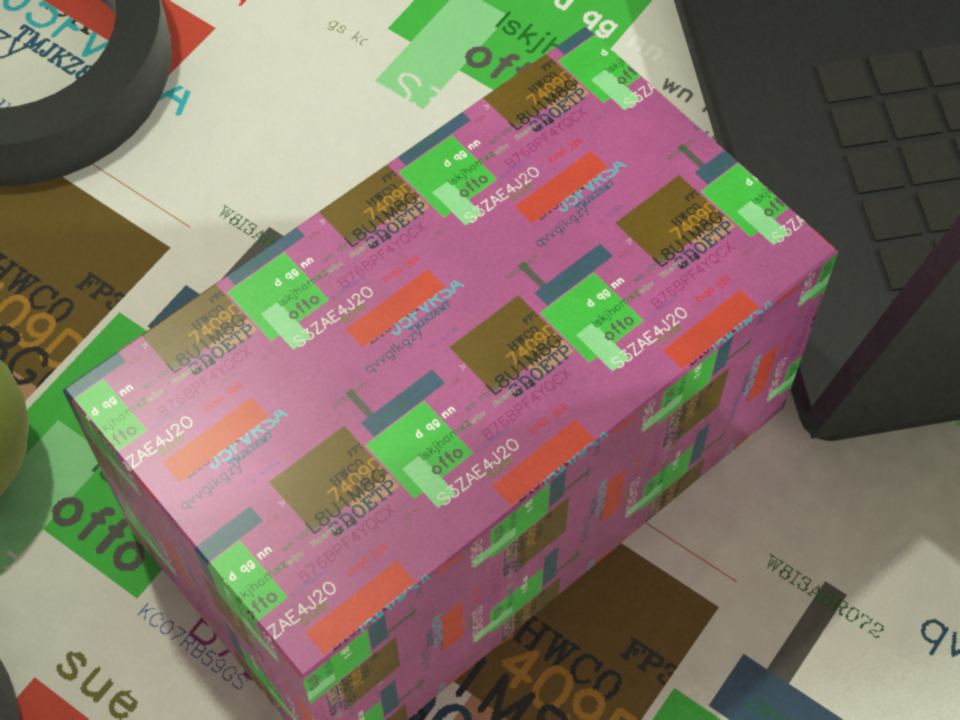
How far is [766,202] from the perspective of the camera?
1.517 ft

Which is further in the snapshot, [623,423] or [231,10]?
[231,10]

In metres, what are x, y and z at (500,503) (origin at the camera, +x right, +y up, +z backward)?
(0.005, -0.036, -0.421)

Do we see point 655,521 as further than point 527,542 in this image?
Yes

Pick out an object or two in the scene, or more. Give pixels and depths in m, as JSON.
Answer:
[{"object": "box", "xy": [457, 385], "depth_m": 0.436}]

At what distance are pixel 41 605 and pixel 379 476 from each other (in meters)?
0.145

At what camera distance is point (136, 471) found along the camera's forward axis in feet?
1.395

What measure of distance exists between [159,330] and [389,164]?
7.9 cm

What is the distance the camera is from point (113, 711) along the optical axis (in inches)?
19.49

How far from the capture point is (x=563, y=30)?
2.011 feet

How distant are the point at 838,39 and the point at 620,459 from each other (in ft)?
0.716

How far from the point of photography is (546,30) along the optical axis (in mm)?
613

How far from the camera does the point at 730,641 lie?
0.505m

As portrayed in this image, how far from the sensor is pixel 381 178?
1.530 feet

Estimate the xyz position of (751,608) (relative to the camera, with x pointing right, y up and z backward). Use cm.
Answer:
(8.2, -7.5, -50.9)

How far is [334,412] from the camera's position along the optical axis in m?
0.433

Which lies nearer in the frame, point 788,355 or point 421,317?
point 421,317

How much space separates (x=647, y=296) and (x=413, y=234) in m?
0.065
